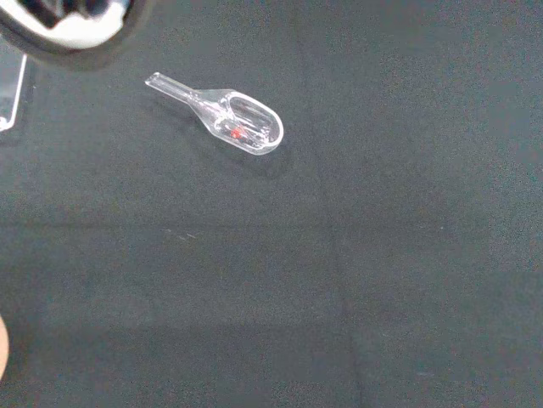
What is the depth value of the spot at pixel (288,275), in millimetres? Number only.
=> 335
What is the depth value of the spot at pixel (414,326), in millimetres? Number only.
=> 337
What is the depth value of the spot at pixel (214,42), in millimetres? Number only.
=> 427
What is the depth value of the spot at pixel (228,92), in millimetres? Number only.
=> 388
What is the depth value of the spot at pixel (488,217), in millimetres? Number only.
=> 398
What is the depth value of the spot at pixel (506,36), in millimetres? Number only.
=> 522
